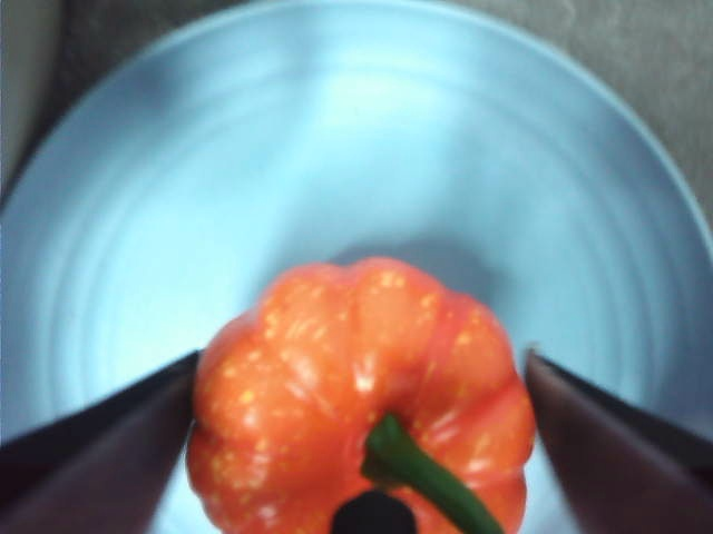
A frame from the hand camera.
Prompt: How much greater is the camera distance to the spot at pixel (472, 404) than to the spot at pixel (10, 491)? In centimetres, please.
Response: 3.7

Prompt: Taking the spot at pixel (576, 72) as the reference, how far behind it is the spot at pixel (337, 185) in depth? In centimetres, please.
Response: 2.6

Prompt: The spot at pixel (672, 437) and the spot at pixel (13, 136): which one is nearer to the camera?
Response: spot at pixel (672, 437)

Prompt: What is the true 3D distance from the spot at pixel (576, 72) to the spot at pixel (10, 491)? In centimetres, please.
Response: 14.8

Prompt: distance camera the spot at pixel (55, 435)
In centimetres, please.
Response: 8.5

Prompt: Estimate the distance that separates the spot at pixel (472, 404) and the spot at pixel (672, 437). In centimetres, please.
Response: 3.5

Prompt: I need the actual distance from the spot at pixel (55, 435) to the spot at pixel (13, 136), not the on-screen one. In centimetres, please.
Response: 8.5

